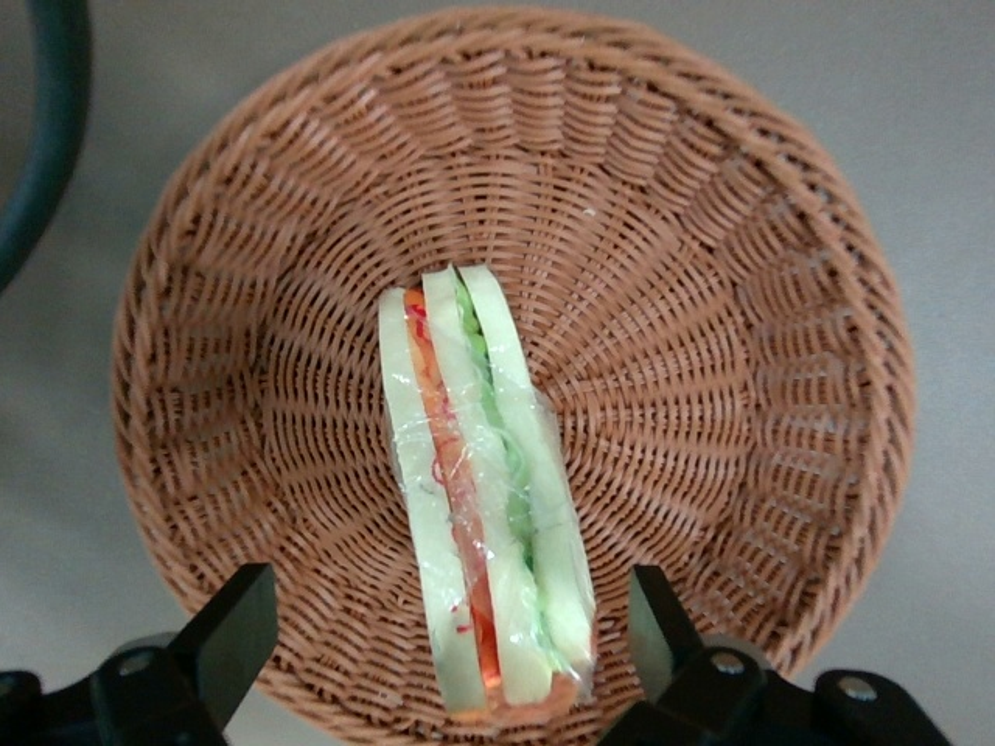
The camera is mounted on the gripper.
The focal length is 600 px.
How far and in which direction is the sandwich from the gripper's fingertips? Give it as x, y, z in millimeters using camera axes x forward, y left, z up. [14, -6, 13]
